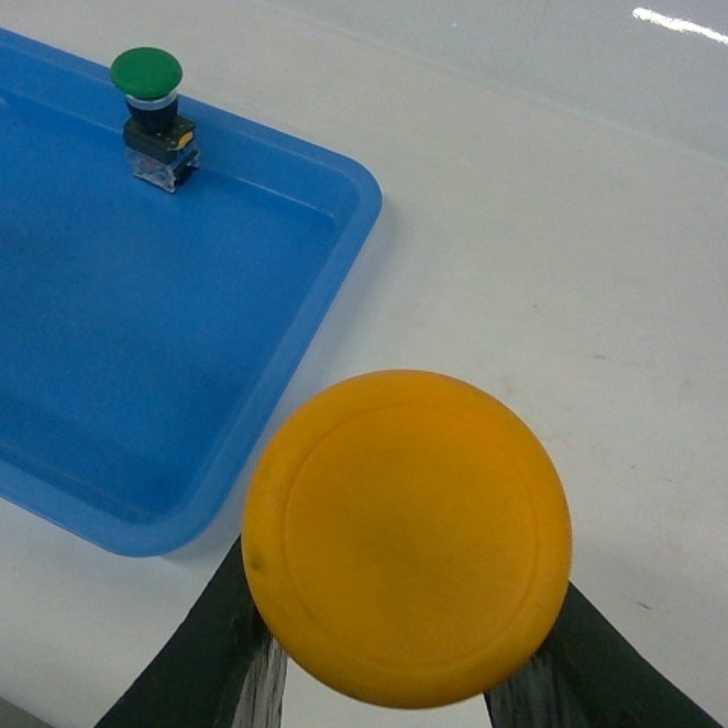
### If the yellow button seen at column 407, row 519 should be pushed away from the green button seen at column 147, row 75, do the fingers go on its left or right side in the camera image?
Left.

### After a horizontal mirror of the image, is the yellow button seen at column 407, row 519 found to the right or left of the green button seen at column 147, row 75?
Left.

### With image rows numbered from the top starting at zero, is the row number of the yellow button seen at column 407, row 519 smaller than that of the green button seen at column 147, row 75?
No.

